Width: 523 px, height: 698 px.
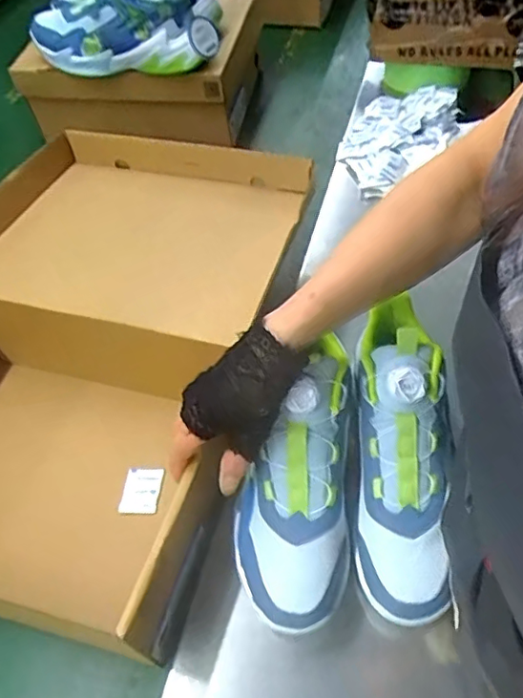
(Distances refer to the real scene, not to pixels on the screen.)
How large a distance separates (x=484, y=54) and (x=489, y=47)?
0.014 m

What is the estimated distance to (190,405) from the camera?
0.416m

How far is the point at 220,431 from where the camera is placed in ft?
1.338

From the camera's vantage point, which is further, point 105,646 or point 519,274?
point 105,646

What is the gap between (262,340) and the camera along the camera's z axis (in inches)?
15.75

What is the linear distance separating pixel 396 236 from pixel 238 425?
0.574 ft

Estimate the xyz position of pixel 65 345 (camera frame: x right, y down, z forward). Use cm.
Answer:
(-20.6, -0.3, 62.1)

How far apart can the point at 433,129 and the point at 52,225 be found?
0.528 meters

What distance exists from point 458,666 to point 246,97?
0.890 metres

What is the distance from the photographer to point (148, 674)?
468 mm

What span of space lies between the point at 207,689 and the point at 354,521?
168mm

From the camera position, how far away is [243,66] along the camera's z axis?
3.080 ft

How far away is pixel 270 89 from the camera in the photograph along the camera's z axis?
1.016 metres

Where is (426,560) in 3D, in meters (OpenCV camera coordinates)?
(0.123, 0.158, 0.414)

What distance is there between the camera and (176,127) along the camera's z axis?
3.049 ft

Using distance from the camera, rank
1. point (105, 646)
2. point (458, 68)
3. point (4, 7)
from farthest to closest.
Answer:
point (4, 7)
point (458, 68)
point (105, 646)

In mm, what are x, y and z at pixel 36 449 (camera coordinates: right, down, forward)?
(-239, 108, 626)

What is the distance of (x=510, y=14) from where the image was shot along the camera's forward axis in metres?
0.770

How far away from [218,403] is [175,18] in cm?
61.3

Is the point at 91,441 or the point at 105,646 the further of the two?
the point at 91,441

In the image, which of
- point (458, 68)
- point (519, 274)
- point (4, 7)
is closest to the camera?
point (519, 274)

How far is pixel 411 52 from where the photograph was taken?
85.3cm

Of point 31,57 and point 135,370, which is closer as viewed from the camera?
point 135,370
